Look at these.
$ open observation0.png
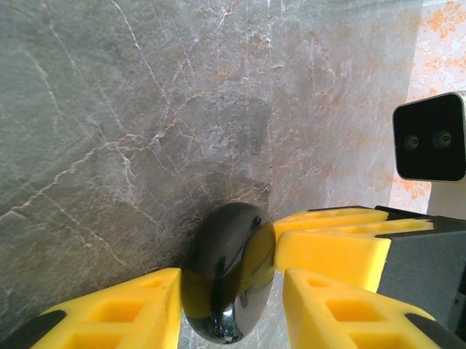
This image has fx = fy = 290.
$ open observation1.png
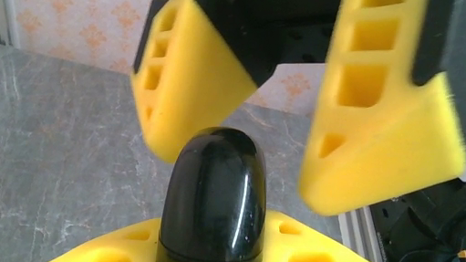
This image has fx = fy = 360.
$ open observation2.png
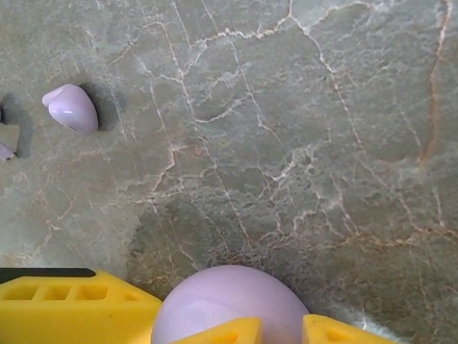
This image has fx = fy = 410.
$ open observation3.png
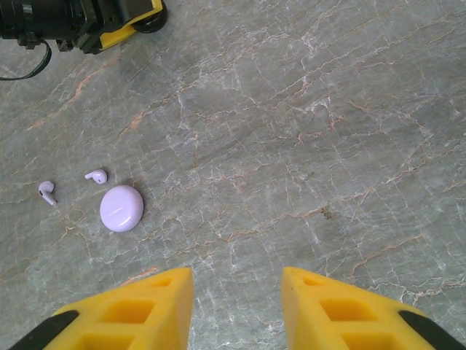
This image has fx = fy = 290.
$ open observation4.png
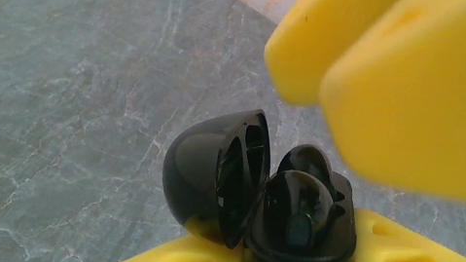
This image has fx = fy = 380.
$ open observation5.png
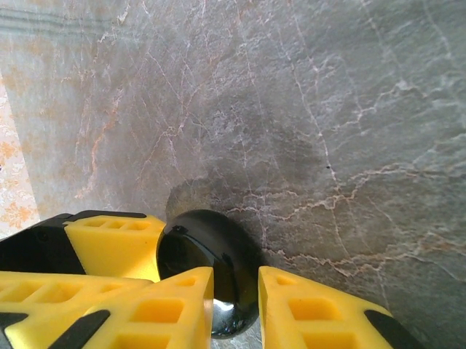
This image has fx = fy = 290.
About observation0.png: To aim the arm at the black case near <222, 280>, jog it 0.1 inches to the left and 0.2 inches up.
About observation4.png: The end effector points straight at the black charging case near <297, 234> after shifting 0.0 inches to the right and 0.9 inches up.
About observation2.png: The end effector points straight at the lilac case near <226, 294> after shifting 0.6 inches to the left and 0.1 inches up.
